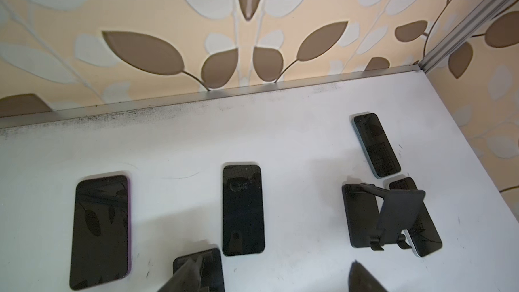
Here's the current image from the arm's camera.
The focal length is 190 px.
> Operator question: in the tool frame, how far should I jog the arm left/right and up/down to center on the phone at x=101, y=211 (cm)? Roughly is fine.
Go 26 centimeters to the left and 11 centimeters down.
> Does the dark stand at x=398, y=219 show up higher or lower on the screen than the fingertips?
The dark stand at x=398, y=219 is higher in the photo.
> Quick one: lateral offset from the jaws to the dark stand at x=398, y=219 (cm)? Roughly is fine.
Probably 19 centimeters to the right.
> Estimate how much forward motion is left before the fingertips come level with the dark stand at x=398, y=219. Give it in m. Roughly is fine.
0.17 meters more.
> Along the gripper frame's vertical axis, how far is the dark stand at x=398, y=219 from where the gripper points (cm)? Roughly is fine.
It's 12 centimeters down.
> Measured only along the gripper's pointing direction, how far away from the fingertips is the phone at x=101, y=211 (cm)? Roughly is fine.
That'd be 17 centimeters.
